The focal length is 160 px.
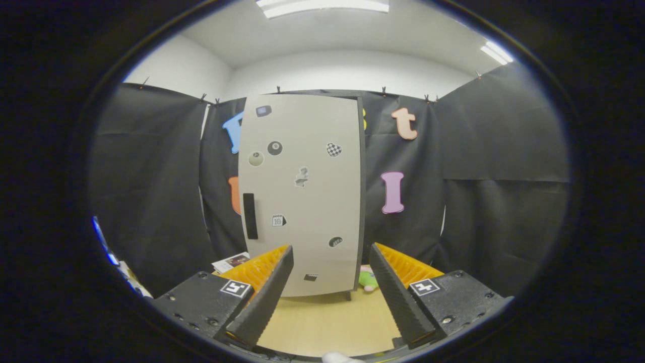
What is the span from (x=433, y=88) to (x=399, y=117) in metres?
0.624

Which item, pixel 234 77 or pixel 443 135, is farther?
pixel 234 77

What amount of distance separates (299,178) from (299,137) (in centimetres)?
13.9

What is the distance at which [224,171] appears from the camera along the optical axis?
40.57 inches

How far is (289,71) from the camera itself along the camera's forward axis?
1123mm

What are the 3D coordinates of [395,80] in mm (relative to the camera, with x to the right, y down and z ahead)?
(576, -1058, 1045)

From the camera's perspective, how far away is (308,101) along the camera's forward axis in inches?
18.10

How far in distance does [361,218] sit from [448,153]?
0.959 meters

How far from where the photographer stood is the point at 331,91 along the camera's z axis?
3.463ft

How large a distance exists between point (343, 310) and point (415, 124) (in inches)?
54.57

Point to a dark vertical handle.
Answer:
(250, 216)

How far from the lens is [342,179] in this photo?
50.6 centimetres

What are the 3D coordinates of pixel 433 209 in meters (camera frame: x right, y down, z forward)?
(0.770, 0.185, 1.034)

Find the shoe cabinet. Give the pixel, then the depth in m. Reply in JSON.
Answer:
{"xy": [302, 196], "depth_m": 0.478}

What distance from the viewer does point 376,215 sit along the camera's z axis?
41.96 inches

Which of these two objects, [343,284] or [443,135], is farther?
[443,135]

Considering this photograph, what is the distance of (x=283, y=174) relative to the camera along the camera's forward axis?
459mm

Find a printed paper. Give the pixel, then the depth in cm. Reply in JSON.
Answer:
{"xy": [231, 262], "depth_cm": 69.0}

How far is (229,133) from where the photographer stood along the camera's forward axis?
1.049 m

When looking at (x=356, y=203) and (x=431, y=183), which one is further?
(x=431, y=183)
